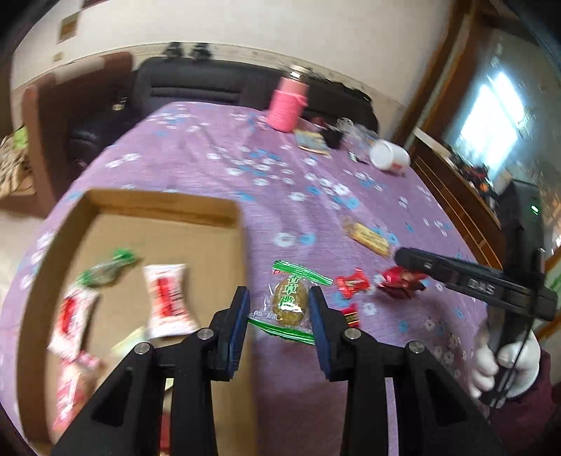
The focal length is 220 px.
How much farther the cardboard box at column 157, row 210 is than the green-wrapped snack at column 289, row 303 from the camera: 12 centimeters.
The segment joining the cardboard box at column 157, row 210 and the green-wrapped snack at column 289, row 303 has a length of 20 centimeters.
Comparing the surface at column 284, row 91 and the surface at column 328, row 68, the more distant object is the surface at column 328, row 68.
The surface at column 357, row 229 lies at roughly 32 centimeters from the camera.
Given the surface at column 170, row 125 and the surface at column 401, row 353, the farther one from the lens is the surface at column 170, row 125.
The depth of the surface at column 413, row 133 is 122 centimeters.
The distance between the lens and the surface at column 304, row 83 is 45 centimeters.
The distance from the surface at column 401, row 353 to the surface at column 284, row 91 is 57 centimeters.
